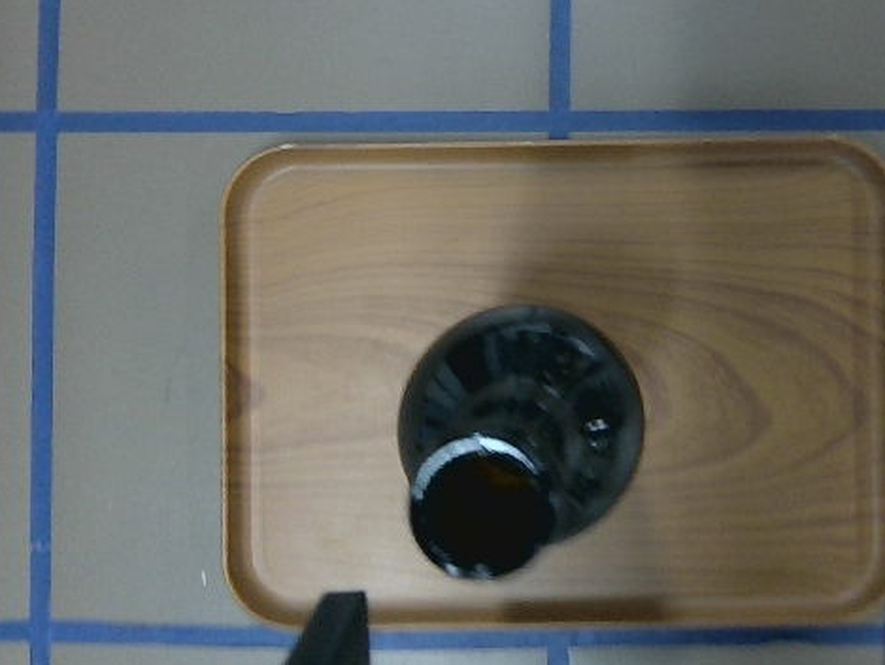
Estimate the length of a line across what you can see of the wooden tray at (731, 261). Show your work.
Physical span ≈ 22.2 cm
Edge pixels: (559, 143), (563, 621)
Span in the image = √((563 − 559)² + (621 − 143)²) = 478 px
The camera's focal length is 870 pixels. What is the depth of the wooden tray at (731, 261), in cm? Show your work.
Depth = focal length × physical span ÷ span in the image = 870 × 22.2 ÷ 478 = 40.4 cm
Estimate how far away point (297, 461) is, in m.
0.406
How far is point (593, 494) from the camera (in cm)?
24.5
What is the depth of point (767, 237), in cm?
40.7
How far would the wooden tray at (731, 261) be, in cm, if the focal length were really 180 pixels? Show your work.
Depth = focal length × physical span ÷ span in the image = 180 × 22.2 ÷ 478 = 8.4 cm
